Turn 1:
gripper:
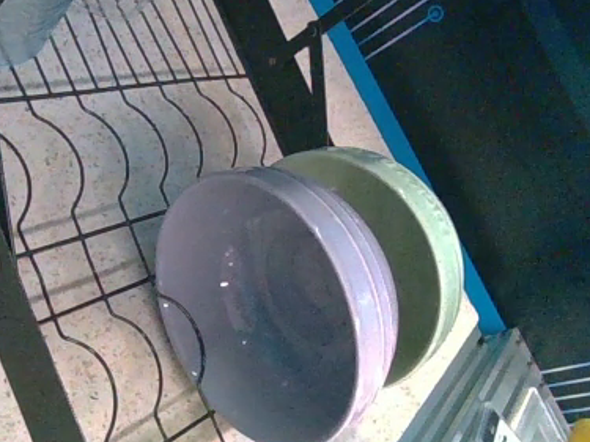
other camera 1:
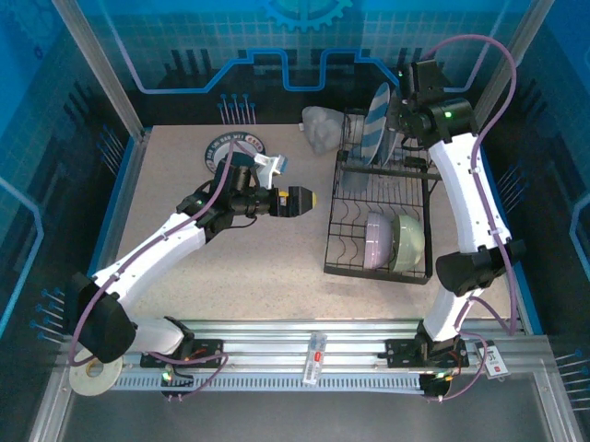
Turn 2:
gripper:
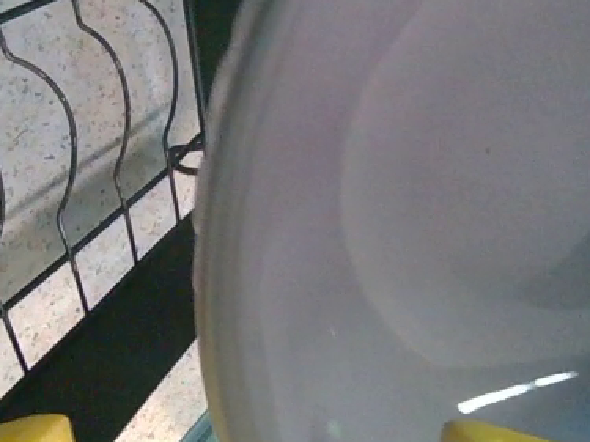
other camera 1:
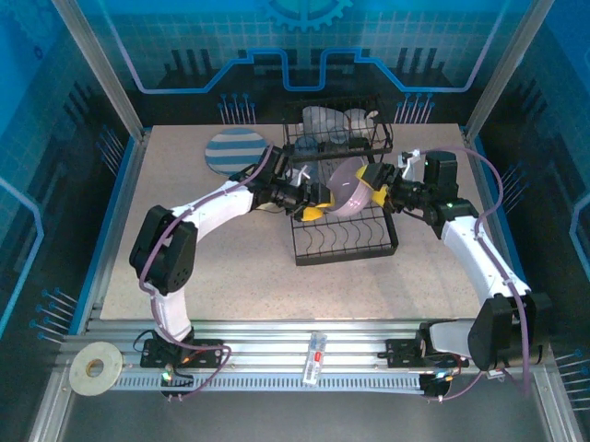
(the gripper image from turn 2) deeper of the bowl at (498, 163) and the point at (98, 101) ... The point at (98, 101).
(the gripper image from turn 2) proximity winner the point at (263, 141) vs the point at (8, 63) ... The point at (263, 141).
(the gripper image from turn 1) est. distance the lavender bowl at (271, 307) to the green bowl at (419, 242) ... 10.0 cm.
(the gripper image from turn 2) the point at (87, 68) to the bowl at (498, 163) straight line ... 19.3 cm.
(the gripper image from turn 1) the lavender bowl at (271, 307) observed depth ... 37.8 cm.
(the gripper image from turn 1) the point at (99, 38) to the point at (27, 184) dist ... 12.7 cm.
